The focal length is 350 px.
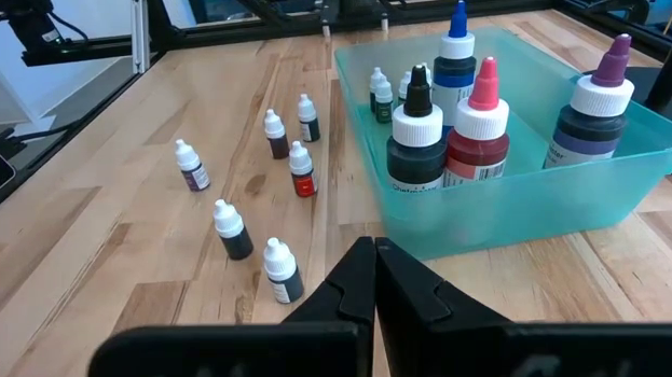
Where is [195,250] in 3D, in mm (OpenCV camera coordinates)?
(-104, 46, 261)

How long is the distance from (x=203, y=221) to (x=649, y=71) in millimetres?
455

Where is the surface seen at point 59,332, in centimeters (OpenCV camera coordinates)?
(-17.2, 9.0, 21.9)

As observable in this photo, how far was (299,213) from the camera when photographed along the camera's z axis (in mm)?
280

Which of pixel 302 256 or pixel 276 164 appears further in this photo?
pixel 276 164

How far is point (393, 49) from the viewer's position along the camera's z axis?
0.375m

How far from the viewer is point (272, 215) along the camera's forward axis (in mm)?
282

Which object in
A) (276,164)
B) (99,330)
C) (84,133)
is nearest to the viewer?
(99,330)

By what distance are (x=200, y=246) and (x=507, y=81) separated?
33.6 centimetres

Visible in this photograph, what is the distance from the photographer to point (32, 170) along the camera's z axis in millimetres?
373

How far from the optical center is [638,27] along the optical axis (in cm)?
46.2

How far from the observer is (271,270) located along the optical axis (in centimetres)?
20.1

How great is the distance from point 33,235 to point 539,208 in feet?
1.262

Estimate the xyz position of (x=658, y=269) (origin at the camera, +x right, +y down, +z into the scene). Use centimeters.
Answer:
(19.4, 4.9, 20.6)

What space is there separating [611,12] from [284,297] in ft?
2.043

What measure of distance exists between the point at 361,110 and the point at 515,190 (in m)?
0.237

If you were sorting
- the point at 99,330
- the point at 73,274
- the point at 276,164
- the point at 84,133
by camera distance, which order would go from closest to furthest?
1. the point at 99,330
2. the point at 73,274
3. the point at 276,164
4. the point at 84,133

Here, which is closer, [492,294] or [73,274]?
[492,294]

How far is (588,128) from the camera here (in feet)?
0.643

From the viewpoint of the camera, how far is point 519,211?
0.205 meters

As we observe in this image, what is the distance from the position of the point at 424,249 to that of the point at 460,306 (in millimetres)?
163

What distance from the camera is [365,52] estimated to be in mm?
376

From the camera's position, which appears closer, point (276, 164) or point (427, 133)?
point (427, 133)
